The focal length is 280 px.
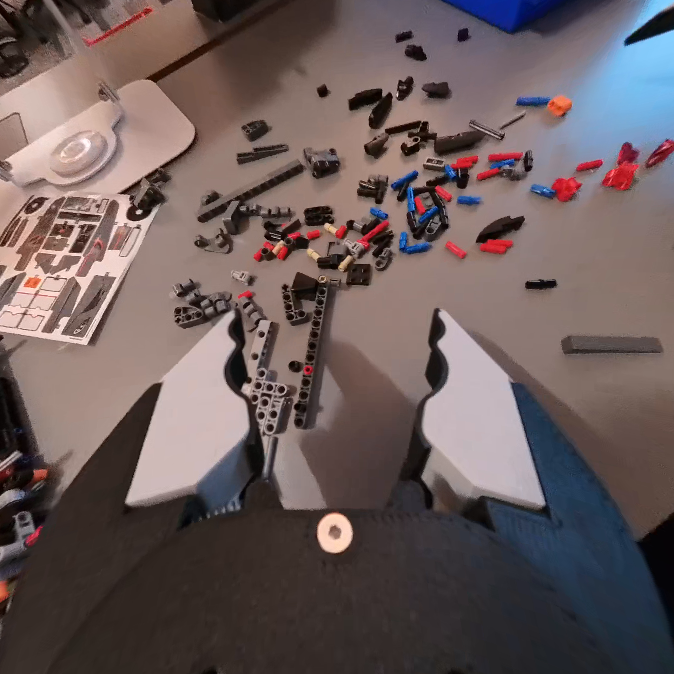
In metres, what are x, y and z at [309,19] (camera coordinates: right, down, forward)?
(-0.033, -0.378, 0.336)

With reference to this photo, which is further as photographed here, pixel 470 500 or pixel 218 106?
pixel 218 106

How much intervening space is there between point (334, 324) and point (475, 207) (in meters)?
0.138

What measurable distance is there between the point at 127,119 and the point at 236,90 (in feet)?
0.418

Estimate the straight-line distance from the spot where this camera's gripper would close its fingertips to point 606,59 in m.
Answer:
0.327

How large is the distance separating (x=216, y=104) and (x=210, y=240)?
187mm

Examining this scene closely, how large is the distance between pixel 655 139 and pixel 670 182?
0.040 m

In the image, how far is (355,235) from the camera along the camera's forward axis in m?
0.220

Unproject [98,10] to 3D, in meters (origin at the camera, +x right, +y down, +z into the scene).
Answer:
(-1.939, -2.656, 2.299)

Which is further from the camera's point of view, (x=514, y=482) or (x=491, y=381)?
(x=491, y=381)

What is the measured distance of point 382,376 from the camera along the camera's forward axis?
0.179m

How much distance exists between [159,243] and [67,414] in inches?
5.96

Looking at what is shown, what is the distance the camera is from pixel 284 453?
17.3cm

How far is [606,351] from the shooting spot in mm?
160

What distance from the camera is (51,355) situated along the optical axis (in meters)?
0.226

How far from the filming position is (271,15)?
35.5cm

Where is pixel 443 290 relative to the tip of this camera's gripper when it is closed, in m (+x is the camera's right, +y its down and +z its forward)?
(0.072, -0.016, 0.041)

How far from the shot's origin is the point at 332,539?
2.06 inches

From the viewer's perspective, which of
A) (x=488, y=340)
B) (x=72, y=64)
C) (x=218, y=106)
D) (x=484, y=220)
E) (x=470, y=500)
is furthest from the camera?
(x=72, y=64)

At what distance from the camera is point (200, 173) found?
0.900ft

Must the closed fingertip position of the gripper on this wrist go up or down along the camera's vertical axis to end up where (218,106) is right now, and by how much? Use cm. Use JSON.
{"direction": "up", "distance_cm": 23.4}

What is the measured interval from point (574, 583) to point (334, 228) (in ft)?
0.714

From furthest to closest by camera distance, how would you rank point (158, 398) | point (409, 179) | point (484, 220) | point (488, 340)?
point (409, 179) > point (484, 220) > point (488, 340) > point (158, 398)

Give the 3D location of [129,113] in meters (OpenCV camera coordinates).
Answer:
(-0.236, -0.254, 0.322)

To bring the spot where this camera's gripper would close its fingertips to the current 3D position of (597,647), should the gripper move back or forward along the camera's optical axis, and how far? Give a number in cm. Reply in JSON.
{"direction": "back", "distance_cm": 11.3}

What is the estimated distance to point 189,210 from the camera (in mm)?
259

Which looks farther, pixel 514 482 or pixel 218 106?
pixel 218 106
